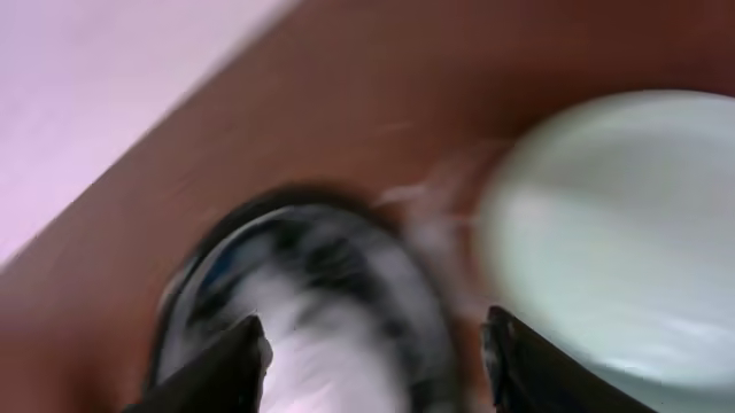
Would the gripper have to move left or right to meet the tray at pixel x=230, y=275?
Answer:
left
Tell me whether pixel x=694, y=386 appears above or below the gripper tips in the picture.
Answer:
below
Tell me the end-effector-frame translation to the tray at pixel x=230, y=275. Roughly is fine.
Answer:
15 cm to the left, 17 cm down, 27 cm forward
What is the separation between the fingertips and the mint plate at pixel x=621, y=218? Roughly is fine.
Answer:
approximately 23 cm
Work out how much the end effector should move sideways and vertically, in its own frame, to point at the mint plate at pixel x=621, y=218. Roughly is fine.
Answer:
17 cm to the right, 4 cm down
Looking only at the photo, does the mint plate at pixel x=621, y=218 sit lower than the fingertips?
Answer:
no
